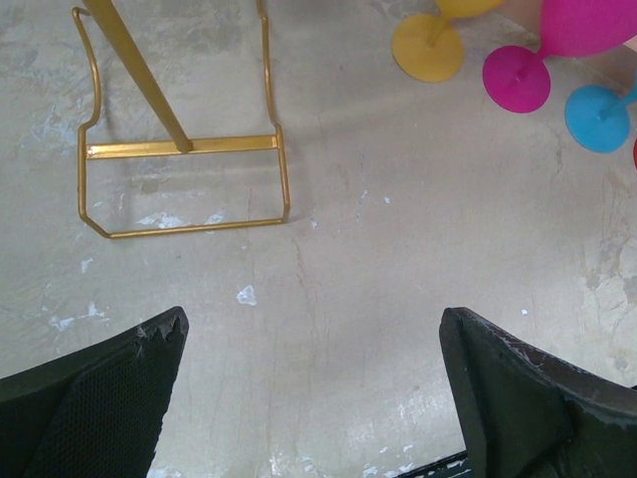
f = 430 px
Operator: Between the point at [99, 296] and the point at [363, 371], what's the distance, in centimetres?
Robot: Estimated: 22.8 centimetres.
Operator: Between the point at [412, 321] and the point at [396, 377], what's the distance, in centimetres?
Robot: Estimated: 5.1 centimetres.
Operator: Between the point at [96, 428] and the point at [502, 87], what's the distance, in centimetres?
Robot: Estimated: 44.8 centimetres.
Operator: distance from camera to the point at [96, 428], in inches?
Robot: It's 3.8 inches away.
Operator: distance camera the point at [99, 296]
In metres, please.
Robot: The point at [99, 296] sits about 0.358 metres away.
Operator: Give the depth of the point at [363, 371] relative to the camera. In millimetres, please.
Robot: I'd say 365 millimetres.
